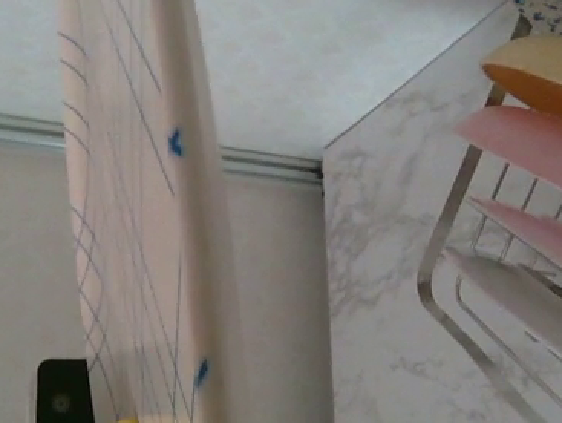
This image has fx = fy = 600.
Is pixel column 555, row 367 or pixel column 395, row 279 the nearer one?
Pixel column 555, row 367.
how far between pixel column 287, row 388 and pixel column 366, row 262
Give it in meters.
About 0.238 m.
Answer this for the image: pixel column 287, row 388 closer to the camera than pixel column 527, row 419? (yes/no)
No.
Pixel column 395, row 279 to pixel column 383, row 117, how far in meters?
About 0.209 m.
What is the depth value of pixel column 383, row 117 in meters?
About 0.780 m.
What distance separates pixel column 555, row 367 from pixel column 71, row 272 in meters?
About 0.589 m.
